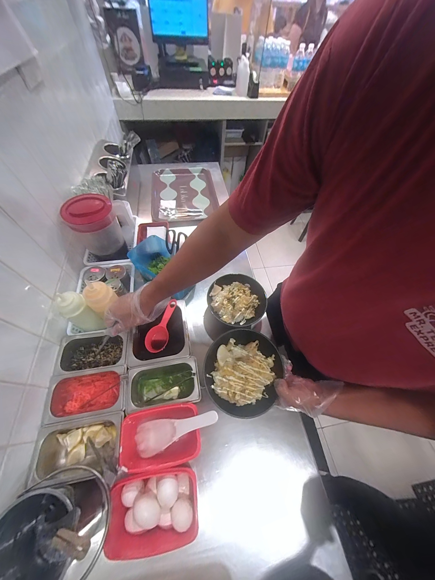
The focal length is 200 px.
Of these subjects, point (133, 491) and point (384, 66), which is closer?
point (384, 66)

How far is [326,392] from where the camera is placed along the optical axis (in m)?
0.40

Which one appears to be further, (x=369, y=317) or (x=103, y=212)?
(x=103, y=212)

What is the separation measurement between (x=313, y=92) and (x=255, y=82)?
159.6 cm

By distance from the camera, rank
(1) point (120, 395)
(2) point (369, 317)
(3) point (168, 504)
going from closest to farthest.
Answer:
(2) point (369, 317) < (3) point (168, 504) < (1) point (120, 395)

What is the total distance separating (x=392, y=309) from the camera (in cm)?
22.8

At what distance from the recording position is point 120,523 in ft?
1.19

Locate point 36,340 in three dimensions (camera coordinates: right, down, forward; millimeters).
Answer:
(-410, 115, 442)

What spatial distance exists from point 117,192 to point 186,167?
0.53 meters

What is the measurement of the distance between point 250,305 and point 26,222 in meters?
0.61

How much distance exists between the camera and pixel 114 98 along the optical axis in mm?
1230

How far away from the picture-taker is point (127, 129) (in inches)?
54.56

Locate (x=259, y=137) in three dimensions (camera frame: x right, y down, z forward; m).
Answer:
(0.358, -1.304, 1.672)

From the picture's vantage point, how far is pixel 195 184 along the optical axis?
102.3 cm

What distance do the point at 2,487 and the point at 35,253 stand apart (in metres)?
0.46

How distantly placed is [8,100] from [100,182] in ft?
0.76

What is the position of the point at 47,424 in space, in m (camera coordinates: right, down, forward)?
(-0.370, 0.292, 0.424)

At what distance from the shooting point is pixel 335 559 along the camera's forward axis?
381 mm

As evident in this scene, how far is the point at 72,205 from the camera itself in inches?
22.40

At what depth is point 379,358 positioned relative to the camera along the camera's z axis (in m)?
0.28

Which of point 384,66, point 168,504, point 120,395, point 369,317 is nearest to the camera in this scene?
point 384,66

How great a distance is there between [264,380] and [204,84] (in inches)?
75.04

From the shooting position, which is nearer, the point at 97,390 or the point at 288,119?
the point at 288,119
